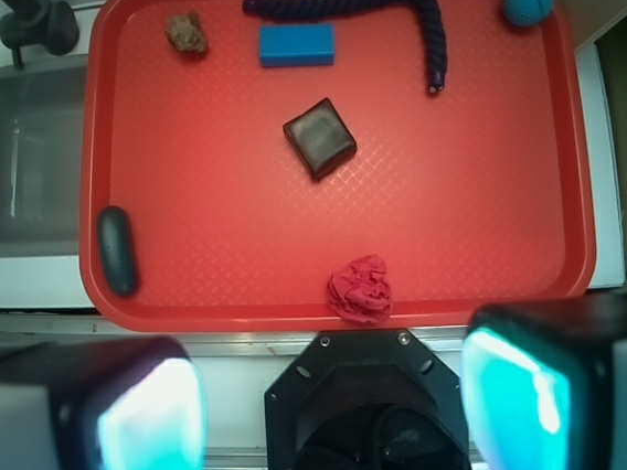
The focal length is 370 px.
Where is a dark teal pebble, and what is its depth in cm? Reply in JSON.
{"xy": [116, 248], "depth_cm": 26.3}
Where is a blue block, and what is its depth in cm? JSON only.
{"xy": [295, 44], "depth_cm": 28.3}
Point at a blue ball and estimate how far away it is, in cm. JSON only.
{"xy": [528, 0], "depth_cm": 27.3}
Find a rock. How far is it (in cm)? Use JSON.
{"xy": [187, 32], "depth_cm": 27.1}
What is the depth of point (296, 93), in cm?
29.1
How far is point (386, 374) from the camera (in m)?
0.240
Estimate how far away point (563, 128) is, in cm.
29.1
